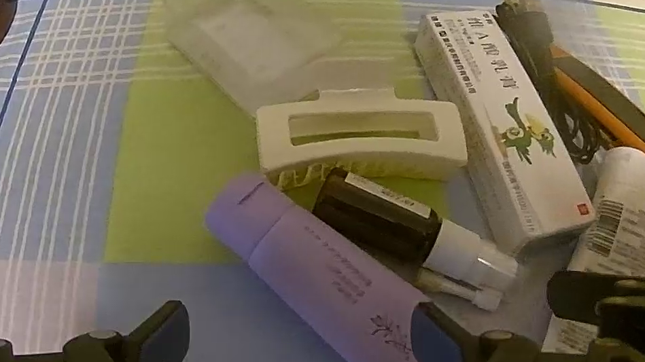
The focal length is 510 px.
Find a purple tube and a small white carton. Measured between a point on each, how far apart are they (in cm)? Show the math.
Purple tube: at (342, 291), depth ≈ 17.5 cm
Small white carton: at (527, 181), depth ≈ 19.4 cm
Offset across the image ≈ 8.8 cm
Depth offset = 19.4 - 17.5 = 1.9 cm
Distance = √(offset across the image² + depth offset²) = √(8.8² + 1.9²) = 9.0 cm
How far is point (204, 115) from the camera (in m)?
0.234
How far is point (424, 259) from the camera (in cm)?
18.8
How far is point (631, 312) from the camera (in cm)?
12.2
